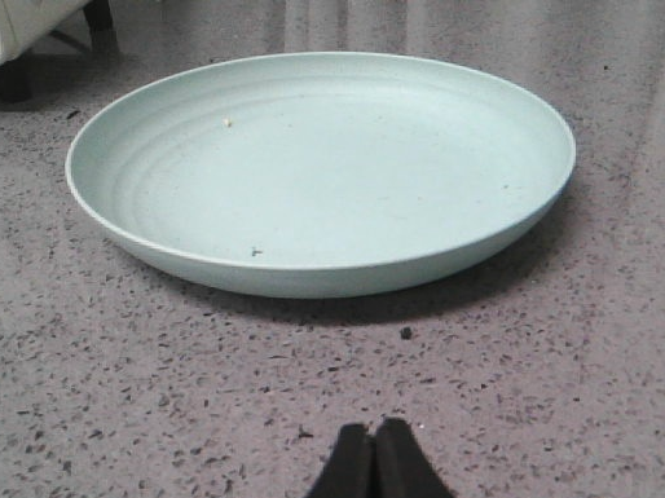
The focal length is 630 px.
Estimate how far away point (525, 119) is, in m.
0.291
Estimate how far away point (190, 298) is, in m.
0.218
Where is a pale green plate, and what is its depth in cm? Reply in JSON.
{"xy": [318, 163], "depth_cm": 29.0}
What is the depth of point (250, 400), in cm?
18.1
